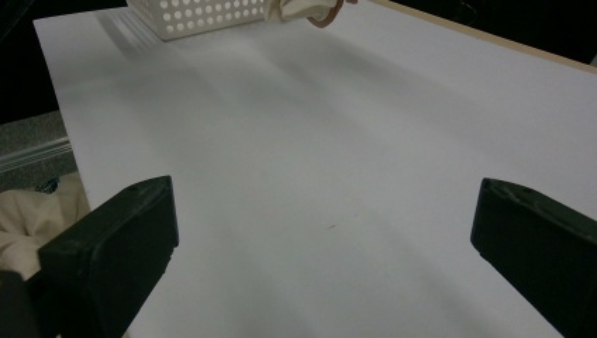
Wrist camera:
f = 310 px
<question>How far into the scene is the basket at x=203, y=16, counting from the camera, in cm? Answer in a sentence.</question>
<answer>The distance from the camera to the basket at x=203, y=16 is 40.1 centimetres.</answer>
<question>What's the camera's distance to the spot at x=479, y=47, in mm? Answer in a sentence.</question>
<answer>The camera is separated from the spot at x=479, y=47 by 416 millimetres.</answer>
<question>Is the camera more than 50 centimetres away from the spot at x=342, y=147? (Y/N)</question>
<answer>N</answer>
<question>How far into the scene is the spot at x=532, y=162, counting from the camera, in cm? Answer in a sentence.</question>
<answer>The z-distance from the camera to the spot at x=532, y=162 is 24.8 centimetres.</answer>
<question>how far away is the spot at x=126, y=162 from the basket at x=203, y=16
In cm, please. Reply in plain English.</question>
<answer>Straight-line distance, the basket at x=203, y=16 to the spot at x=126, y=162: 25.6 centimetres.</answer>
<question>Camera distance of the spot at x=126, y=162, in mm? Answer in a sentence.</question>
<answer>The camera sees the spot at x=126, y=162 at a depth of 238 millimetres.</answer>
